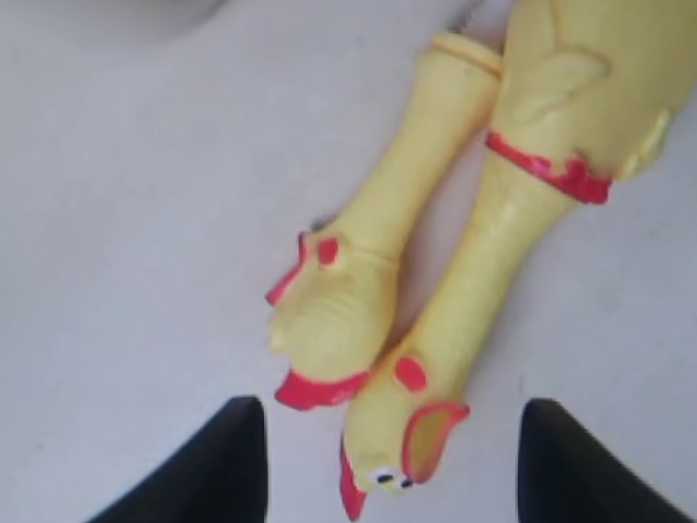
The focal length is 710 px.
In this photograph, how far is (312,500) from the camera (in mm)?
314

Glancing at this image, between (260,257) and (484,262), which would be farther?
(260,257)

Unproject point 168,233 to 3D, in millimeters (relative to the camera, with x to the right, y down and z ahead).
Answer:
(-78, -12, 314)

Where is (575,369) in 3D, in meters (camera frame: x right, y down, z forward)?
(0.098, 0.046, 0.303)

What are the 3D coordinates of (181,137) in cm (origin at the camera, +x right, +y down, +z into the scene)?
(-7.2, -5.3, 31.2)

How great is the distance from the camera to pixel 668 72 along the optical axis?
23.5cm

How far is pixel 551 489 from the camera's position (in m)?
0.097

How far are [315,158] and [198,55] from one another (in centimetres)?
6.6

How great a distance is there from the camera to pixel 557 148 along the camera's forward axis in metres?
0.239

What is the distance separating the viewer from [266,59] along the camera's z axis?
1.008 feet

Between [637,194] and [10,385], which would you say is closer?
[637,194]

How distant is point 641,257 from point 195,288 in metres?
0.193

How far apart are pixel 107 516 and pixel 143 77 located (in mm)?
260

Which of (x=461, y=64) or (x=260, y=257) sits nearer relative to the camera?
(x=461, y=64)

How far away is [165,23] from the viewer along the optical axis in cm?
28.7

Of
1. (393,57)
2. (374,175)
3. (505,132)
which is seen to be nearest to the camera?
(505,132)

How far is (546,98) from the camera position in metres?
0.232

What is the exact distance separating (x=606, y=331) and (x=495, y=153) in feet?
0.334

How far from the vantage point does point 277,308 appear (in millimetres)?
291

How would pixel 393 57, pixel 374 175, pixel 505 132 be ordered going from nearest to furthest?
1. pixel 505 132
2. pixel 374 175
3. pixel 393 57

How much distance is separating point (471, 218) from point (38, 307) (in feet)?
0.629

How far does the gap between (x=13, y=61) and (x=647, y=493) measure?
0.313 metres

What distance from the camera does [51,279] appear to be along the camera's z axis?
319mm
